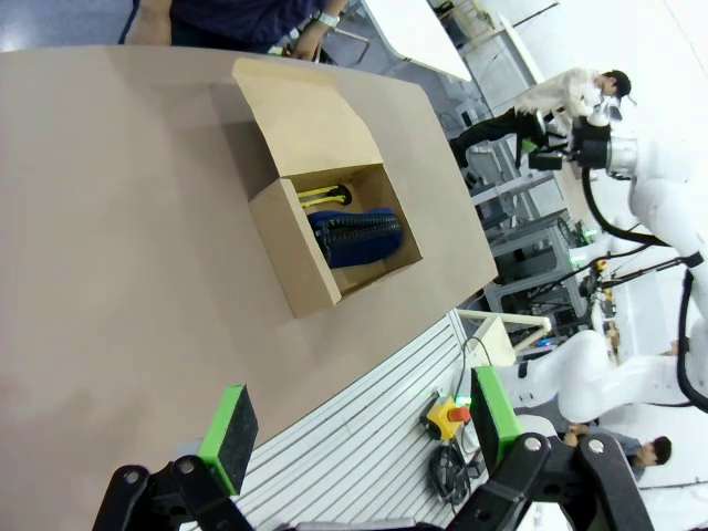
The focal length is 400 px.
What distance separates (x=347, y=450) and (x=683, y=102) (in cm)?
380.2

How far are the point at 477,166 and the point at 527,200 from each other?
68.1cm

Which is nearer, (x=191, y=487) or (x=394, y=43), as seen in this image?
(x=191, y=487)

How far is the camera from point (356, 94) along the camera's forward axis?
0.835 m

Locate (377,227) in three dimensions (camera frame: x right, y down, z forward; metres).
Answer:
(0.034, -0.066, 0.601)

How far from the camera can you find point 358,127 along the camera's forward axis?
665 mm

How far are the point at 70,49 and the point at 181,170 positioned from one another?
0.258 metres

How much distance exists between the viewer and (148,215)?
447mm

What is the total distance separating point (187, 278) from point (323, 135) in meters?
0.295

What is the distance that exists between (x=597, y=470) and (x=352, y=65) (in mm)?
2583

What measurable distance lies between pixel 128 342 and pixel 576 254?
2505 mm

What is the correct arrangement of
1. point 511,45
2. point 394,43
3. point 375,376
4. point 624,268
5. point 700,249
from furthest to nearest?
point 511,45 → point 624,268 → point 394,43 → point 375,376 → point 700,249

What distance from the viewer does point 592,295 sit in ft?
7.755

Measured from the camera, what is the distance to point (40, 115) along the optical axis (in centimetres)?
35.7

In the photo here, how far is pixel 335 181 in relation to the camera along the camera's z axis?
0.671 meters

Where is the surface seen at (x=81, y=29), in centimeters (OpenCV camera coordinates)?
(-111.5, -98.6, 114.0)

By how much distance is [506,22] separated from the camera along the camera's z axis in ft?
9.312

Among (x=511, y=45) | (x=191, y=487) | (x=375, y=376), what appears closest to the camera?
(x=191, y=487)

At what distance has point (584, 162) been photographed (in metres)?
0.596

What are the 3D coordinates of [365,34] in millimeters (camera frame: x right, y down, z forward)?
(77, -1715, 2567)

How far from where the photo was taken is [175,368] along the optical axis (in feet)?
1.390

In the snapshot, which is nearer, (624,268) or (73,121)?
(73,121)

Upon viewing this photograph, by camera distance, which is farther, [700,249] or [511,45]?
[511,45]
